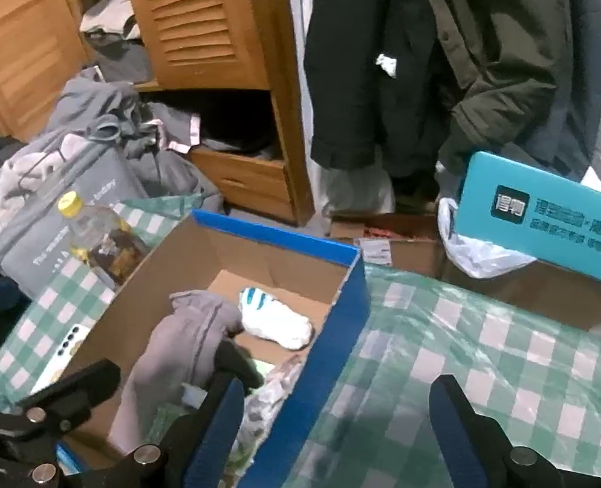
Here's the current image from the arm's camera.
<question>camera to point x=533, y=261 longer than camera to point x=459, y=282?</question>
<answer>no</answer>
<question>Quick check: how far is point x=112, y=228 from point x=228, y=392?</question>
<answer>My estimate is 38.4 cm.</answer>
<question>What's the straight distance from point x=414, y=302 over to point x=500, y=9?</question>
<answer>It comes to 42.1 cm.</answer>
<question>Which of the two, point x=228, y=392 or point x=414, y=302, is further from the camera?</question>
<answer>Farther: point x=414, y=302</answer>
<question>Measure point x=427, y=246 to point x=459, y=282, straight line.</question>
<answer>About 11.9 cm, straight-line.</answer>
<question>Guess how far point x=500, y=9 is from the lens.</question>
<answer>Depth: 38.3 cm.</answer>
<question>camera-to-point x=427, y=246 minus camera-to-point x=112, y=228?</question>
<answer>Depth difference is 32.7 cm.</answer>
